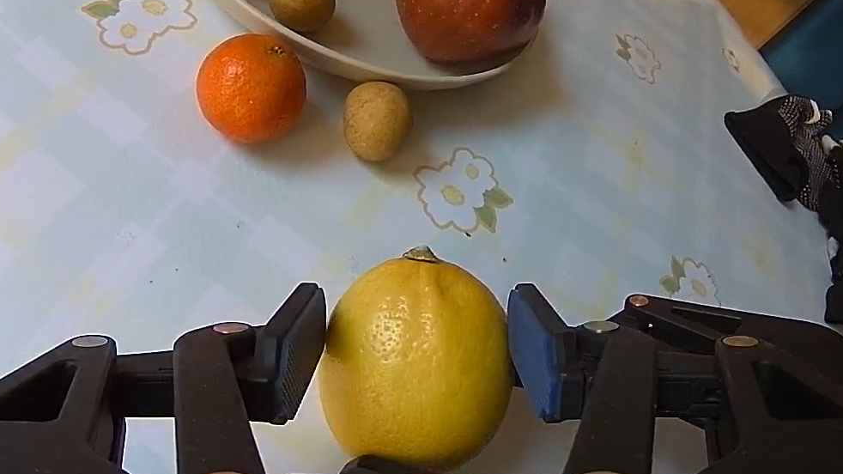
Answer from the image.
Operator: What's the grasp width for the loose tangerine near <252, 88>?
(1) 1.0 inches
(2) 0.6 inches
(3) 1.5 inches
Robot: (3) 1.5 inches
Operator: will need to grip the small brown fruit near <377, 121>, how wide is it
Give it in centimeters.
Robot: 2.6 centimeters.
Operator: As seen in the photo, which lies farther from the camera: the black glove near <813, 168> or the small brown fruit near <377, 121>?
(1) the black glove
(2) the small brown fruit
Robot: (1) the black glove
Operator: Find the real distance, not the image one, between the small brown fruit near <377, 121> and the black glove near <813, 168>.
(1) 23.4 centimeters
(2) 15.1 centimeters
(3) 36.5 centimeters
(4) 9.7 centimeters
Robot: (3) 36.5 centimeters
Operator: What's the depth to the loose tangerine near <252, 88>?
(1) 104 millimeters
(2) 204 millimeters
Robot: (2) 204 millimeters
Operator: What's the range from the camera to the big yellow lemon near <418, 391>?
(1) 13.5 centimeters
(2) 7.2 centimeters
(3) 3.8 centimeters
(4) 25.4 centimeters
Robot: (1) 13.5 centimeters
